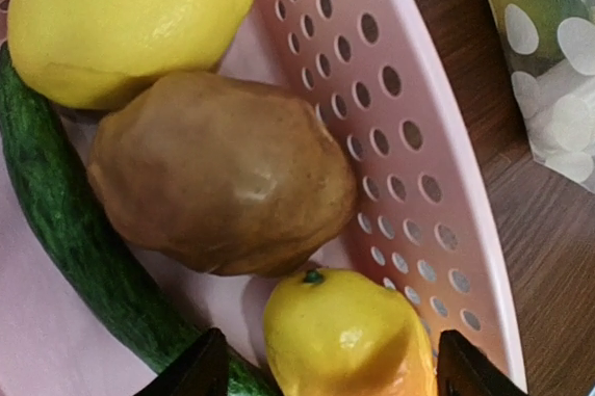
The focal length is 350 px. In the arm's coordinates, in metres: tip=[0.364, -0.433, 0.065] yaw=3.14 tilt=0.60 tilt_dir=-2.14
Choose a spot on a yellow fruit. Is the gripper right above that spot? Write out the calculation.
Yellow fruit: pixel (346, 341)
Spot straight below the gripper: (332, 350)
Offset right in the image ≈ 0.004 m
Offset up in the image ≈ 0.003 m
Image right, in the arm's axes = (cos(yaw), sin(yaw)) = (cos(3.14), sin(3.14)) = (-1.000, 0.002)
Image up, in the arm's axes = (-sin(yaw), cos(yaw)) = (-0.002, -1.000)
Move = offset right · image right + offset up · image up = 0.004 · (-1.000, 0.002) + 0.003 · (-0.002, -1.000) = (-0.004, -0.003) m
Target = tip + move = (0.364, -0.433) + (-0.004, -0.003) = (0.360, -0.436) m
Distance to move = √((-0.004)² + (-0.003)²) = 0.005 m
Lined up (within 0.02 m)? 0.005 < 0.02, so yes
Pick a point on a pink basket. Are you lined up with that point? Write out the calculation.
Pink basket: pixel (404, 116)
Spot straight below the gripper: (332, 350)
Offset right in the image ≈ 0.014 m
Offset up in the image ≈ 0.066 m
Image right, in the arm's axes = (cos(yaw), sin(yaw)) = (cos(3.14), sin(3.14)) = (-1.000, 0.002)
Image up, in the arm's axes = (-sin(yaw), cos(yaw)) = (-0.002, -1.000)
Move = offset right · image right + offset up · image up = 0.014 · (-1.000, 0.002) + 0.066 · (-0.002, -1.000) = (-0.014, -0.066) m
Target = tip + move = (0.364, -0.433) + (-0.014, -0.066) = (0.350, -0.499) m
Distance to move = √((-0.014)² + (-0.066)²) = 0.067 m
Lined up (within 0.02 m)? 0.067 ≥ 0.02, so no
